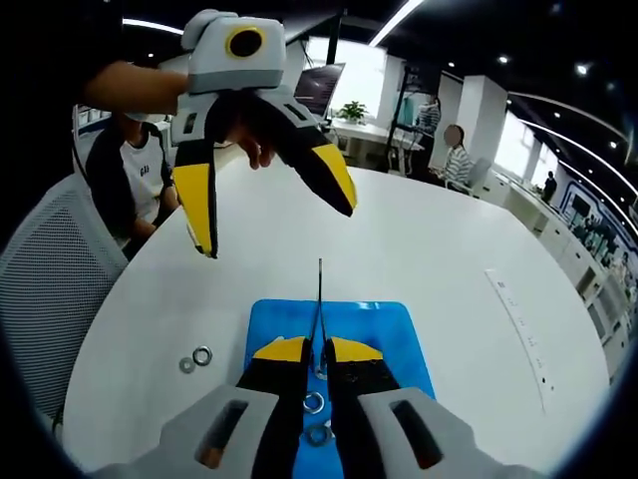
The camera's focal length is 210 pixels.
[request] how much deeper in the frame is point column 349, row 163 than the blue container at column 369, row 328
A: 290.4 centimetres
B: 472.5 centimetres
[reply] A
[request] how much deeper in the frame is point column 409, row 233 than point column 179, row 312
A: 18.9 centimetres
B: 37.8 centimetres
[reply] A
[request] how much deeper in the frame is point column 482, row 307 than point column 442, row 379
A: 4.4 centimetres
B: 7.9 centimetres
C: 2.5 centimetres
D: 13.9 centimetres
[reply] B
[request] how much deeper in the frame is point column 151, row 209 than point column 173, row 130
A: 89.3 centimetres
B: 49.3 centimetres
[reply] B
[request] Measure the straight-line distance from point column 409, row 233 to the blue container at column 369, row 328.
A: 48.3 centimetres
B: 190.4 centimetres
C: 95.9 centimetres
D: 24.3 centimetres
[reply] D
[request] Please determine how far apart point column 482, row 307 and point column 442, row 379 are.
A: 9.8 centimetres
B: 14.6 centimetres
C: 21.8 centimetres
D: 6.6 centimetres
[reply] B
[request] From point column 151, row 209, how far is point column 173, row 130?
A: 121.3 centimetres
B: 43.9 centimetres
C: 73.0 centimetres
D: 26.4 centimetres
[reply] C
